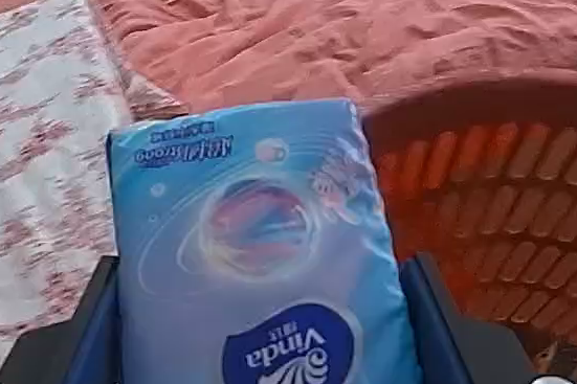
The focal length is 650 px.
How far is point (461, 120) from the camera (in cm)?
36.6
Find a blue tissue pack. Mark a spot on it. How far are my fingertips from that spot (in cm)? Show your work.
Where the fingertips would meet: pixel (273, 297), depth ≈ 12.9 cm
Blue tissue pack: pixel (268, 305), depth ≈ 10.2 cm
Ahead = object depth - fingertip depth = 10.2 - 12.9 = -2.7 cm
Right of the fingertips ≈ -0.1 cm
Down from the fingertips ≈ -0.6 cm
Total distance = √(ahead² + right² + down²) = √((-2.7)² + (-0.1)² + (-0.6)²) = 2.8 cm
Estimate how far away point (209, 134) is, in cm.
12.4
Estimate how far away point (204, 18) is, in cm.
100.5
